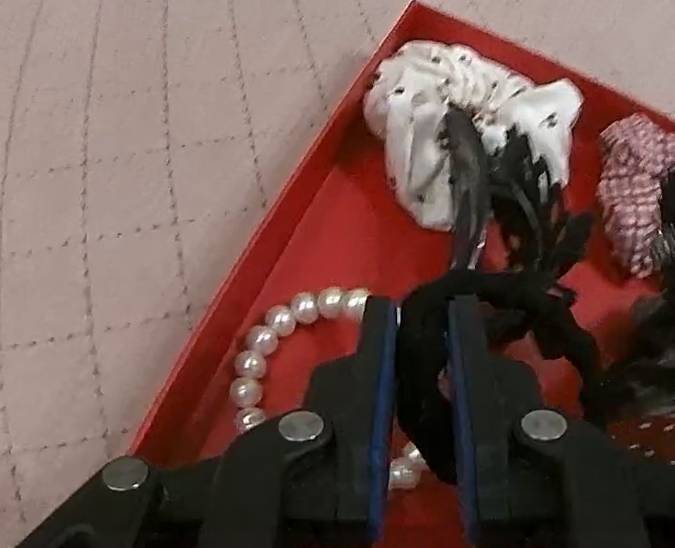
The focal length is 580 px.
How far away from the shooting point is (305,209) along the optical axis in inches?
8.09

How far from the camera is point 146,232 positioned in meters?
0.199

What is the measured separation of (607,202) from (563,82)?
53 millimetres

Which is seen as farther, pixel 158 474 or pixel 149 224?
pixel 149 224

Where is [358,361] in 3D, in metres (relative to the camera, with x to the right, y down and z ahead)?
(0.004, 0.016, 0.103)

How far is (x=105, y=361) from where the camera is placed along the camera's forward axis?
0.175 meters

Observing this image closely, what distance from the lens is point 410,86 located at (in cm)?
19.8

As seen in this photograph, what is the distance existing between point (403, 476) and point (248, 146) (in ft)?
0.450

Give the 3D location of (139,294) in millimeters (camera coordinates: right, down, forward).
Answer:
(-67, 9, 188)

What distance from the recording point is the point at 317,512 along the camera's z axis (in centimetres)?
7.6

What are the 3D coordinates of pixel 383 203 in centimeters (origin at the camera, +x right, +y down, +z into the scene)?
(1.7, -2.7, 21.5)

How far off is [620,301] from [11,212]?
0.238 meters

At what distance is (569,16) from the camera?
0.307 meters

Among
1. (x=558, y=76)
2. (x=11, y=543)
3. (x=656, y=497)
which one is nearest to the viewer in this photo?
(x=656, y=497)

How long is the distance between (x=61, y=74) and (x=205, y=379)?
161 millimetres

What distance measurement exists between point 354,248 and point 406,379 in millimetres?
95

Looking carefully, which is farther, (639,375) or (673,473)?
(639,375)

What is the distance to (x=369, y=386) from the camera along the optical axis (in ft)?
0.313

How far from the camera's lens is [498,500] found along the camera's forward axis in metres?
0.072

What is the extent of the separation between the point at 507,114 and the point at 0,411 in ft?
0.690

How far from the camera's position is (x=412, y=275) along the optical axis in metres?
0.202

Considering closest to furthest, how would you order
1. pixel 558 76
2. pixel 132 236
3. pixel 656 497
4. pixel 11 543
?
pixel 656 497 → pixel 11 543 → pixel 132 236 → pixel 558 76

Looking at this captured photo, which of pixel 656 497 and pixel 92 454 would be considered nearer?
pixel 656 497
